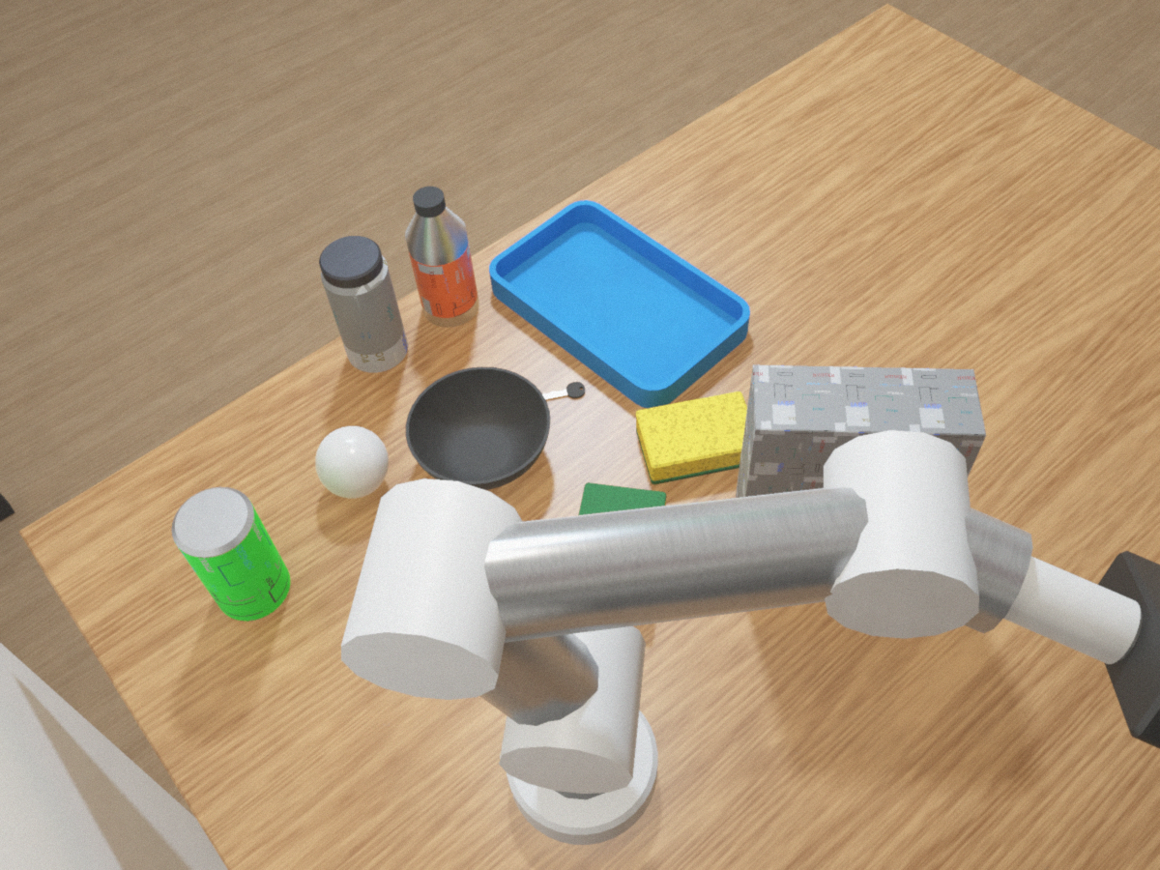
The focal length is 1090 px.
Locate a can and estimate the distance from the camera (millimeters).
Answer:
[231, 553], 864 millimeters

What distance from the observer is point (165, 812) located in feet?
4.52

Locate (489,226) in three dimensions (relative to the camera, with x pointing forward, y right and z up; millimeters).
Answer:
(2573, -214, 493)

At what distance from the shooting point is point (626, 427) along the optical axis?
1058 millimetres

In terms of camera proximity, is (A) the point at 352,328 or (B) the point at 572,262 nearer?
(A) the point at 352,328

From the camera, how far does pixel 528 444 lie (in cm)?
103.8

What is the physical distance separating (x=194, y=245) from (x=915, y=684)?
2.17 metres

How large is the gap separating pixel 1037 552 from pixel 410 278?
178.0cm

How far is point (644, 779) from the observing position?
822 millimetres

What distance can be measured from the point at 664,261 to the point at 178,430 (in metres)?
1.45

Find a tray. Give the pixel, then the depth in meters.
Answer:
[620,303], 1.149 meters

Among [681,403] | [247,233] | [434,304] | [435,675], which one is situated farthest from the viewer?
[247,233]

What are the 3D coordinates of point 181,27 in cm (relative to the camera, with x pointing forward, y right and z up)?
(310.8, -114.0, 116.5)

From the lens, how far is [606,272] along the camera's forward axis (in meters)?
1.18

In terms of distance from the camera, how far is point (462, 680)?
0.61 m

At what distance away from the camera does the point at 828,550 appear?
63.5 cm

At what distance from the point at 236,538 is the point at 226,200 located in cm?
201.3

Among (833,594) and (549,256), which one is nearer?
(833,594)

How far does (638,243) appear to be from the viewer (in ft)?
3.86
